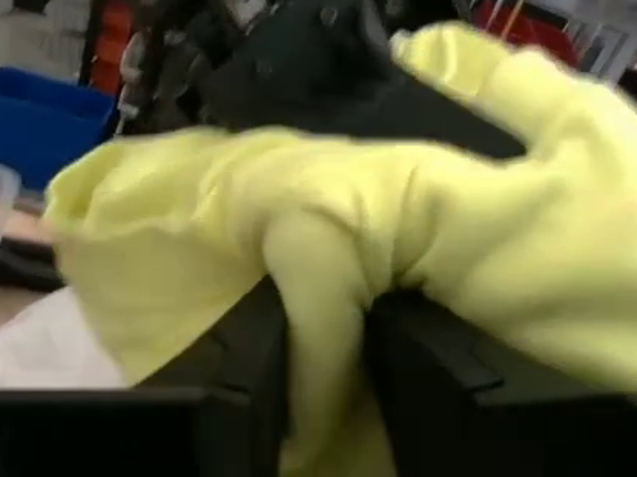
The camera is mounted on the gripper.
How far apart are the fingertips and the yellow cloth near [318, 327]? 2.6 centimetres
